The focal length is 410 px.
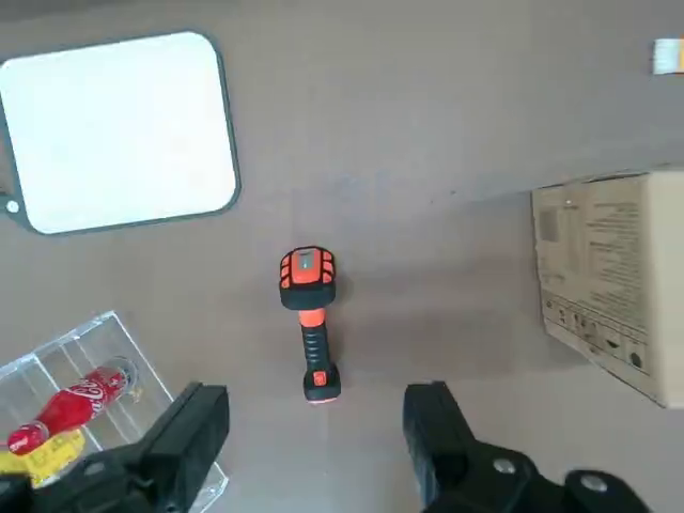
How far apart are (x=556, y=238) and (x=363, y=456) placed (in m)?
0.407

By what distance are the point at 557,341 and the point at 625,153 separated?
0.890ft

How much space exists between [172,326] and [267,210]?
22.0 cm

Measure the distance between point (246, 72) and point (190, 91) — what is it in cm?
8.0

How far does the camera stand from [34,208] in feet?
1.900

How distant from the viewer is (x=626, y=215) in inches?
14.29

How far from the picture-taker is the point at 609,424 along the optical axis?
596mm

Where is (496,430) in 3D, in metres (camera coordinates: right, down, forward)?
(0.221, 0.247, 0.600)

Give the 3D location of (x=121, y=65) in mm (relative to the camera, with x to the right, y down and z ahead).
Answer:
(-302, -264, 553)

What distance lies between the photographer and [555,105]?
0.544m

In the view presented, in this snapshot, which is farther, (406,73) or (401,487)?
(401,487)

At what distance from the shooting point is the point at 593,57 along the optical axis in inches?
21.07

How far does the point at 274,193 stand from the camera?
0.569 meters

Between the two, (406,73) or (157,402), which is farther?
(157,402)

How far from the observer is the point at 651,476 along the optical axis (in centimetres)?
60.4

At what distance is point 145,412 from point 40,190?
0.352 metres

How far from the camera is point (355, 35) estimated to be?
0.541 m

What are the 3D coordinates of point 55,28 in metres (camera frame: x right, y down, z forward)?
(-0.389, -0.312, 0.551)

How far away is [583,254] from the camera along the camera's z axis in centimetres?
44.6

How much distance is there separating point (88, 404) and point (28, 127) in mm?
386
